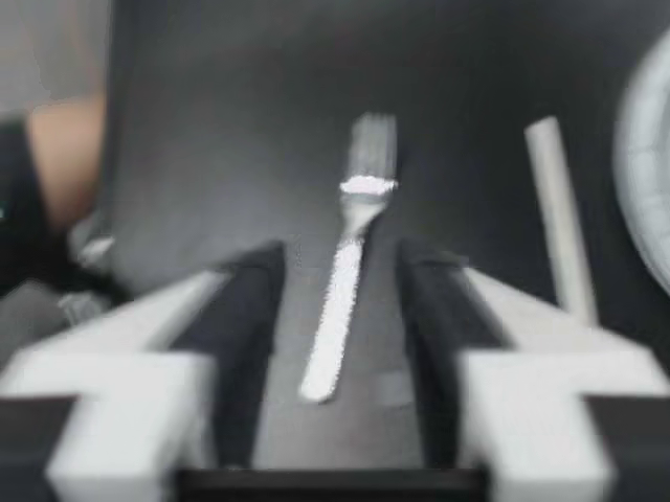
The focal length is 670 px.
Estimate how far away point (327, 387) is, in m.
0.400
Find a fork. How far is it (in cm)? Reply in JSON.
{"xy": [369, 185], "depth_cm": 43.1}
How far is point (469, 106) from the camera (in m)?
0.429
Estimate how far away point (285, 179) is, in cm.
45.3
